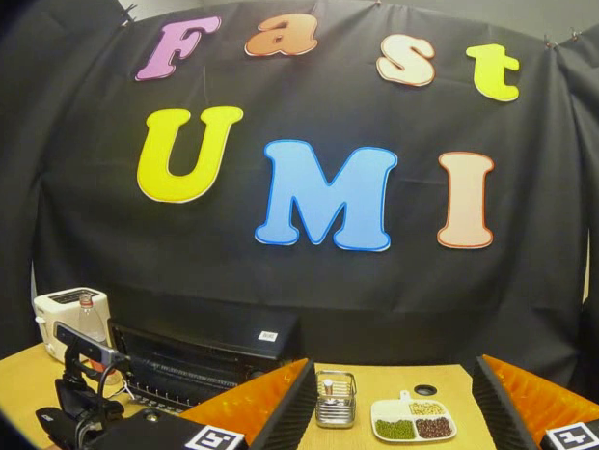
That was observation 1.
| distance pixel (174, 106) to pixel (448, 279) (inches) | 38.4 |
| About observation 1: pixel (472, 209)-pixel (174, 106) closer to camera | pixel (472, 209) |
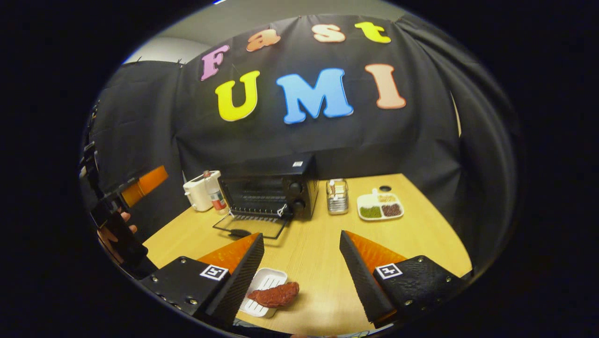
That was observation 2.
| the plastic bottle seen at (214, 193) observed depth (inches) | 20.5 |
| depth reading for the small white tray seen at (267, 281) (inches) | 9.7 |
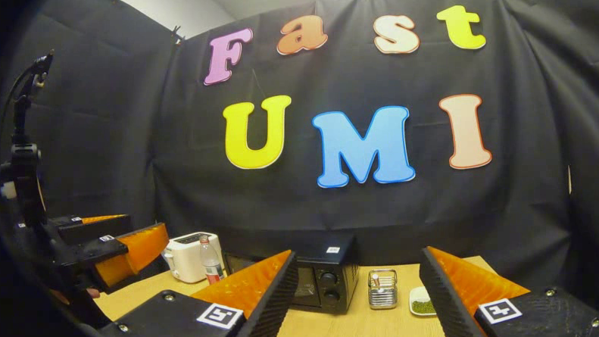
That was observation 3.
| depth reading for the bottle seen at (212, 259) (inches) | 24.7 |
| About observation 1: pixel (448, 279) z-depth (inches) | 27.4 |
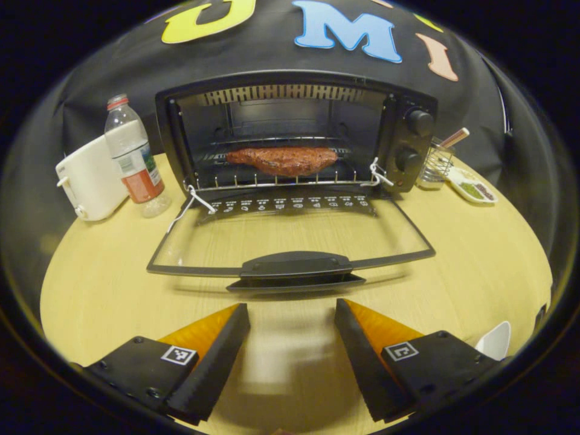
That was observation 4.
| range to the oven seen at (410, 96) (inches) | 6.1 |
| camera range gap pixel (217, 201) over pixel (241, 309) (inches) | 5.4 |
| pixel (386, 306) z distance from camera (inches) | 5.9 |
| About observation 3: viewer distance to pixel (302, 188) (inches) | 34.3 |
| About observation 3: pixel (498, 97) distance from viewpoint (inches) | 24.4 |
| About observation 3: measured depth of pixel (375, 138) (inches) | 31.0 |
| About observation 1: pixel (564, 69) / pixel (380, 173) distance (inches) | 34.6 |
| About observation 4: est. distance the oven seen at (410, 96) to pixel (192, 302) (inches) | 14.3 |
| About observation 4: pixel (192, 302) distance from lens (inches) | 6.2 |
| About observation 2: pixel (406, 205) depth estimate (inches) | 16.4 |
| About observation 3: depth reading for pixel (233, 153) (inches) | 38.7 |
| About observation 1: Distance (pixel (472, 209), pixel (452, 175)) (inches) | 4.5 |
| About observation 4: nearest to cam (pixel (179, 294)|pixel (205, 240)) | pixel (179, 294) |
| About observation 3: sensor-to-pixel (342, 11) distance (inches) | 35.3 |
